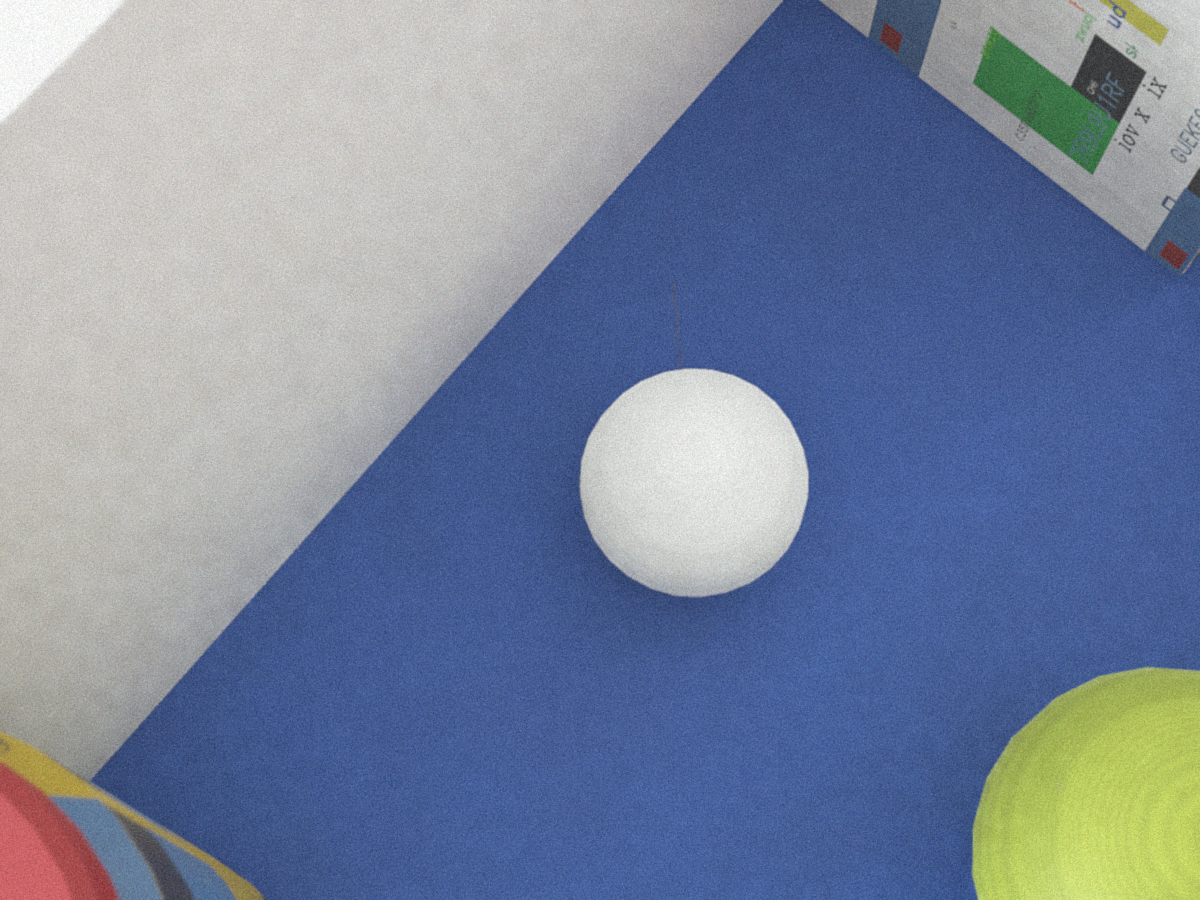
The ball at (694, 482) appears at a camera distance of 12.5 in.
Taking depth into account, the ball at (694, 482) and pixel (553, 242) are 2.8 in apart.
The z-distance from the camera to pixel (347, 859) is 13.2 in.
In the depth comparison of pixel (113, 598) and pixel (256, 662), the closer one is pixel (113, 598).
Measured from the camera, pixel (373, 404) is 13.3 in away.
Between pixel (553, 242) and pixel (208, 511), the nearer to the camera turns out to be pixel (208, 511).
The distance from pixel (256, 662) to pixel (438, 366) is 2.5 in.
